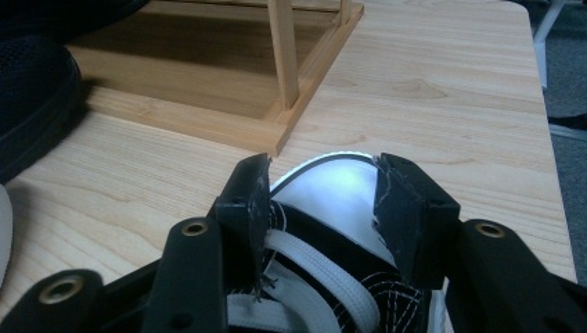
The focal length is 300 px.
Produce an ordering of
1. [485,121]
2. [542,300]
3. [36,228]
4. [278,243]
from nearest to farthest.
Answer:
[542,300]
[278,243]
[36,228]
[485,121]

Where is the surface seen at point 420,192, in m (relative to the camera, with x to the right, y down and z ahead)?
(0.032, 0.006, 0.075)

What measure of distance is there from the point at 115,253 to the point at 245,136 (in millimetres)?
99

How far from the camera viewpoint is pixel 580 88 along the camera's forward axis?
110.7 centimetres

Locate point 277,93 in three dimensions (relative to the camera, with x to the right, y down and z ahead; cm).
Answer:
(-1.2, -5.6, 23.3)

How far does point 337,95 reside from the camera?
0.766 feet

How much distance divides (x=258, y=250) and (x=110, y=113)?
222 millimetres

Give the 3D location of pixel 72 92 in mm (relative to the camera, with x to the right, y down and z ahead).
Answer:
(-173, -58, 235)

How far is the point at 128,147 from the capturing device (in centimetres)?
21.4

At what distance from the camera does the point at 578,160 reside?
0.889m

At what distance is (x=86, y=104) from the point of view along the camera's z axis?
24.6 cm

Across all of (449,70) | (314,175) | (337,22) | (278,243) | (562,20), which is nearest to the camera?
(278,243)

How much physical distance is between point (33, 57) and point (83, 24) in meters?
0.150

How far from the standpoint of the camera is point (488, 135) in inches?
7.56

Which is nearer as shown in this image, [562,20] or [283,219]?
[283,219]

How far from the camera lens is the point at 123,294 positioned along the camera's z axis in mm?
61

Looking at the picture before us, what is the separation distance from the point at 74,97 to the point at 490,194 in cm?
29.7

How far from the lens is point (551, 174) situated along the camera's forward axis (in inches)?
6.63

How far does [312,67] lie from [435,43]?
12.0 centimetres

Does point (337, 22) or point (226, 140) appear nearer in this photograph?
point (226, 140)

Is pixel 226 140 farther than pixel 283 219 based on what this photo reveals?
Yes

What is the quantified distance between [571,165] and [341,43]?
3.241ft

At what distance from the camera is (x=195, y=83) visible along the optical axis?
25.3 cm
